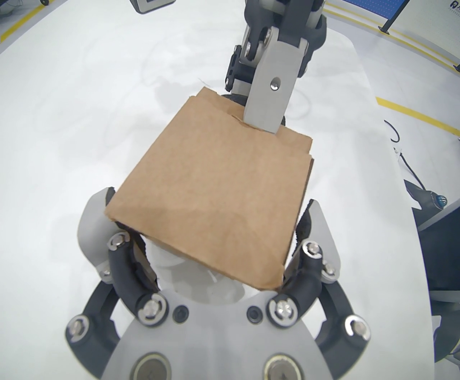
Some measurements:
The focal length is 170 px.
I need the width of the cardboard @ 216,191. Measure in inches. Around 3.4 in across.
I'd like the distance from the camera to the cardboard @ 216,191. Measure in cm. About 8.9 cm.
